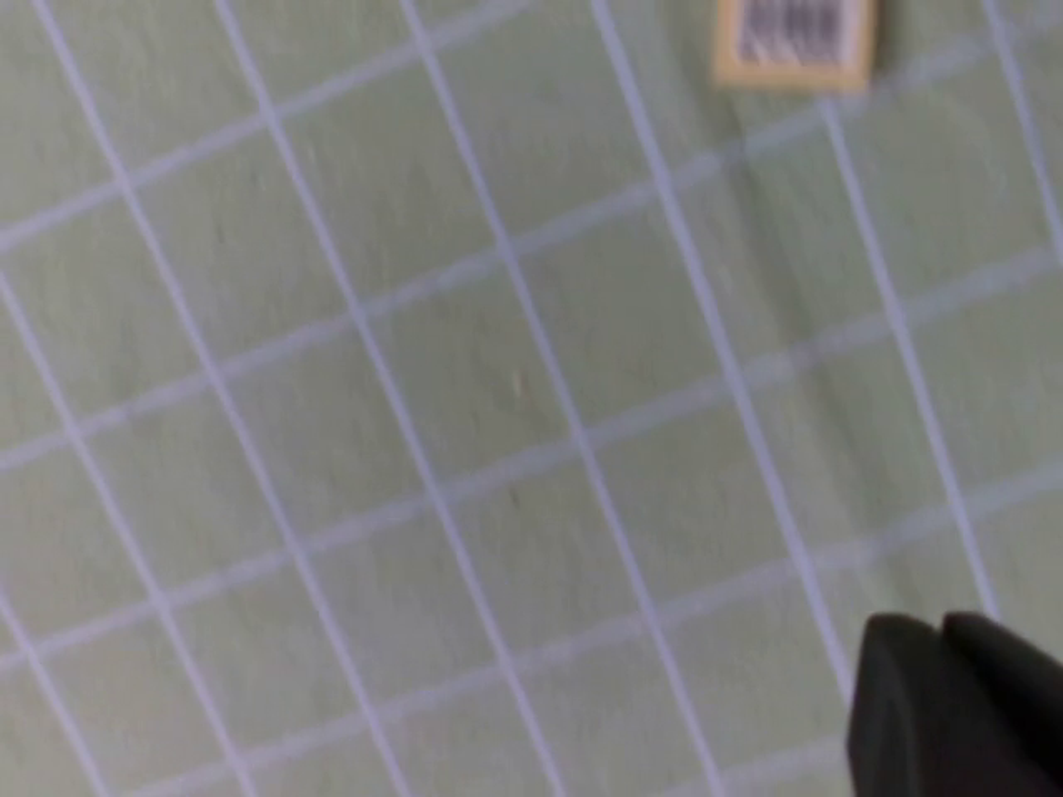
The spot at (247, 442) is 0.0 centimeters above the work surface.
